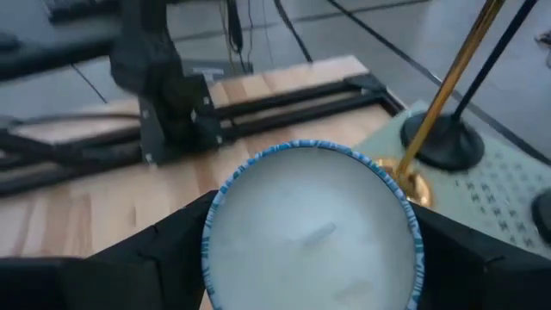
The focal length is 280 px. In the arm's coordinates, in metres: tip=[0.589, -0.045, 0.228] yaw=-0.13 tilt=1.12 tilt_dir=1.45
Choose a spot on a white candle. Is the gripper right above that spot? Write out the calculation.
White candle: at (312, 228)
Spot straight below the gripper: (302, 203)
Gap right in the picture ≈ 0.000 m
Gap up in the picture ≈ -0.019 m
Picture right, in the arm's axes = (cos(yaw), sin(yaw)) = (cos(-0.13), sin(-0.13)) = (0.992, -0.130)
Picture up, in the arm's axes = (-sin(yaw), cos(yaw)) = (0.130, 0.992)
Move = gap right × picture right + gap up × picture up = 0.000 × (0.992, -0.130) + (-0.019) × (0.130, 0.992) = (-0.002, -0.019) m
New position = tip + move = (0.589, -0.045) + (-0.002, -0.019) = (0.587, -0.064) m
Length of the move = √((-0.002)² + (-0.019)²) = 0.019 m
Lined up (within 0.02 m)? 0.019 < 0.02, so yes
